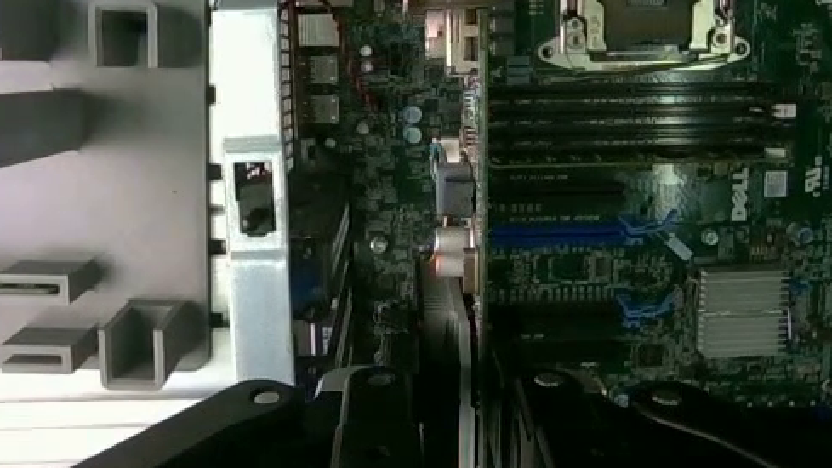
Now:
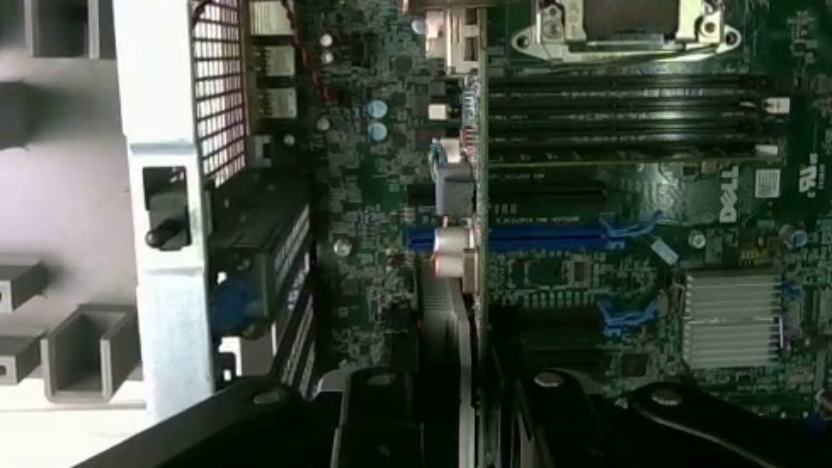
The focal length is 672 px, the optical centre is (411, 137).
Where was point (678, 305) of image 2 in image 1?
[692, 298]
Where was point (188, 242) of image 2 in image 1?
[272, 228]
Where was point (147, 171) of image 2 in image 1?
[237, 165]
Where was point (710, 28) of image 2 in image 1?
[721, 39]
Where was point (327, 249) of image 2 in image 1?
[364, 246]
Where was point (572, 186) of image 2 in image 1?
[593, 186]
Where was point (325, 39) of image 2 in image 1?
[365, 50]
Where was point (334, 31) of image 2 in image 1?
[372, 42]
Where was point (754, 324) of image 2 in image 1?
[764, 316]
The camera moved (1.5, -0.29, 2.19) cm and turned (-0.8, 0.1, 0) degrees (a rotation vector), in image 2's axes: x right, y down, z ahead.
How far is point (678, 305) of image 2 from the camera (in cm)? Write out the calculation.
In image 1: (692, 298)
Lens distortion: small
With the camera's turn undone = (692, 298) rotated by (0.8, -0.1, 0) degrees = (690, 288)
Disparity in y = 288 − 305 = -17 px
Pixels from centre = 288 − 137 = 151 px
Depth = (focal length × move down − pixels from centre × move ahead) ÷ disparity = (672 × (-0.29) − 151 × 2.19) ÷ (-17) = (-194.88 − 330.69) ÷ (-17) = -525.57 ÷ (-17) = 30.9 cm
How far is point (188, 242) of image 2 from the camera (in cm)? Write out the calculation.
In image 1: (272, 228)
Lens distortion: small
With the camera's turn undone = (272, 228) rotated by (0.8, -0.1, 0) degrees = (271, 218)
Disparity in x = 271 − 188 = 83 px
Pixels from centre = 271 − 411 = -140 px
Depth = (focal length × move right − pixels from centre × move ahead) ÷ disparity = (672 × 1.5 − (-140) × 2.19) ÷ 83 = (1008 − (-306.6)) ÷ 83 = 1314.6 ÷ 83 = 15.8 cm
